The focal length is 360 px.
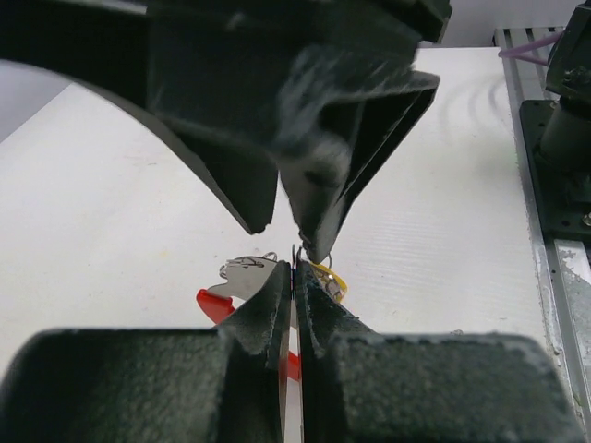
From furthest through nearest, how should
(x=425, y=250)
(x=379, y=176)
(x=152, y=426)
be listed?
(x=379, y=176)
(x=425, y=250)
(x=152, y=426)

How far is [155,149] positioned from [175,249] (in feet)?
0.59

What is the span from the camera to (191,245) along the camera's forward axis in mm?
357

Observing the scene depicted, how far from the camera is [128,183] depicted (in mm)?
436

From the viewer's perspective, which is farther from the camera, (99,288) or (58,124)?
(58,124)

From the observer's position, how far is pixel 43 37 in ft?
0.21

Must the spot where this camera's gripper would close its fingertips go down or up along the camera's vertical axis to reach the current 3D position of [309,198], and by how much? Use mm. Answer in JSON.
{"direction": "up", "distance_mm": 25}

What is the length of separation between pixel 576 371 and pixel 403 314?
116 millimetres

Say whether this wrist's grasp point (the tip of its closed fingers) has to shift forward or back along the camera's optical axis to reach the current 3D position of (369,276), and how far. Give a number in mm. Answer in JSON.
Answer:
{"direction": "forward", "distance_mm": 157}

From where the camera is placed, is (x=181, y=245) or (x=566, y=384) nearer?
(x=566, y=384)

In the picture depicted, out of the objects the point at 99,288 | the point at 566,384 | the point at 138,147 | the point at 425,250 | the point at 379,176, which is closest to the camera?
the point at 566,384

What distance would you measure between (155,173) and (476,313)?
0.38 m

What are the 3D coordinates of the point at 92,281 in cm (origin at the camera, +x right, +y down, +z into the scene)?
(-19.6, 5.5, 34.7)

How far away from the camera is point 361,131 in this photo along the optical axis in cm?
11.3

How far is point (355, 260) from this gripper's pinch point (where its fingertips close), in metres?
0.18

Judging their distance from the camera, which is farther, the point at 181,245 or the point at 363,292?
the point at 181,245

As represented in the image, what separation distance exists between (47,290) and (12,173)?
243 millimetres

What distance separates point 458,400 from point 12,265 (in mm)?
467

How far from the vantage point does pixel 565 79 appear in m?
0.28

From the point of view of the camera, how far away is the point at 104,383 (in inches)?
1.23

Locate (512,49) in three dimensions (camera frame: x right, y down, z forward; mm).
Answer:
(303, -246, 501)

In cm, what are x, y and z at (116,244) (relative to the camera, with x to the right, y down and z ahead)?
(-18.6, 2.0, 37.4)

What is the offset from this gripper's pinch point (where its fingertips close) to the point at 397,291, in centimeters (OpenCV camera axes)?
(8.3, 3.6, 14.5)

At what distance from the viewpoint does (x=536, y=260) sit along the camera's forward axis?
29.5 cm

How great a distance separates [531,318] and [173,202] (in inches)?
13.87

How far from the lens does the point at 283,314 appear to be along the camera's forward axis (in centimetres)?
9.2

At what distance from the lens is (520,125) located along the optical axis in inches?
15.69
